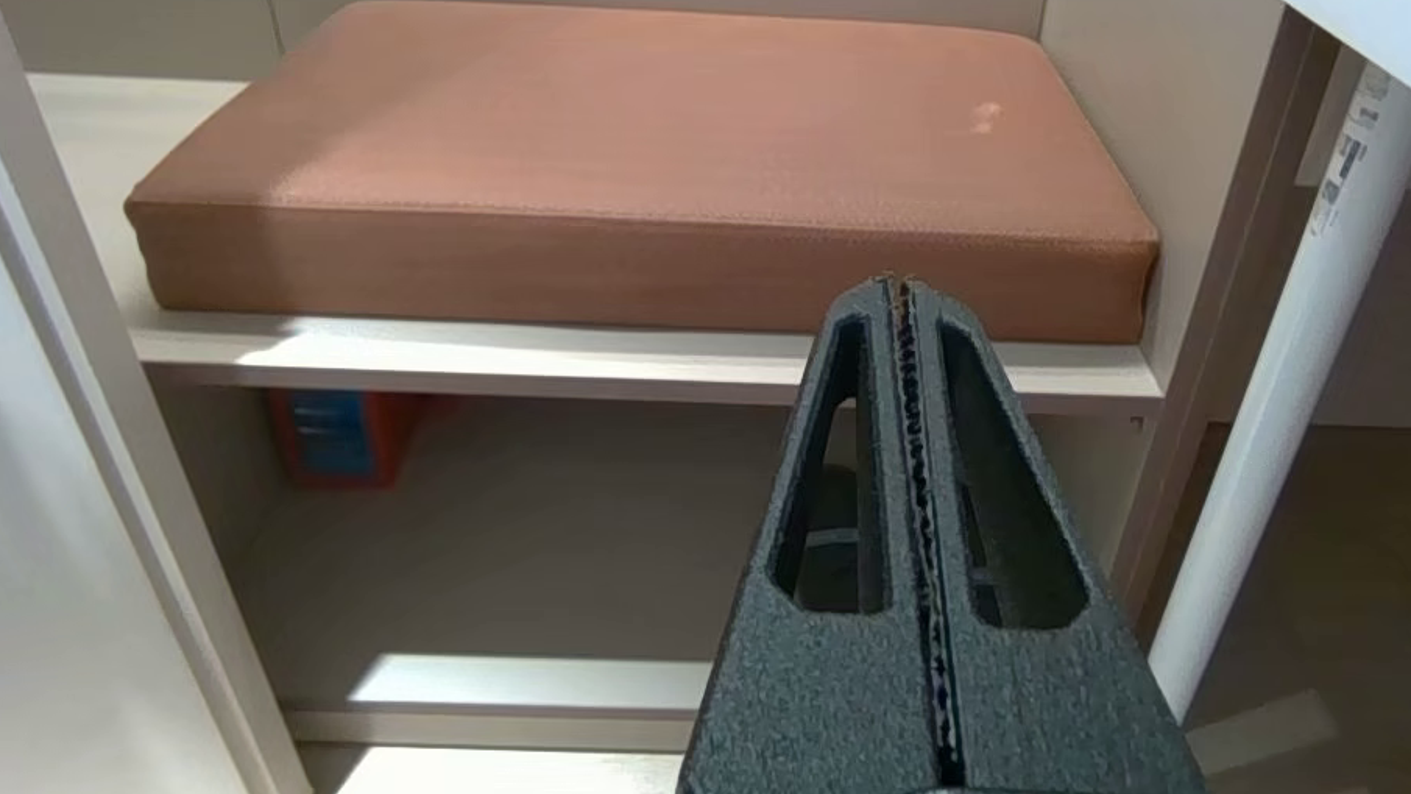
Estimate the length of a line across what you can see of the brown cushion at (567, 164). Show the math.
Real span ≈ 67.6 cm
Endpoints: (175, 150), (1126, 185)
Span in the image = √((1126 − 175)² + (185 − 150)²) = 952 px
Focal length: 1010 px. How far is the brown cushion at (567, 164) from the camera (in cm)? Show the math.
Distance = focal length × real span / span in the image = 1010 × 67.6 / 952 = 71.7 cm
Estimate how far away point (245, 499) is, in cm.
97.8
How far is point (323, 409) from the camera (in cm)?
100.3
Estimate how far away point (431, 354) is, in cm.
67.5
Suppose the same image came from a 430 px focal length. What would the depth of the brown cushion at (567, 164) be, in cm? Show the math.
Distance = focal length × real span / span in the image = 430 × 67.6 / 952 = 30.5 cm
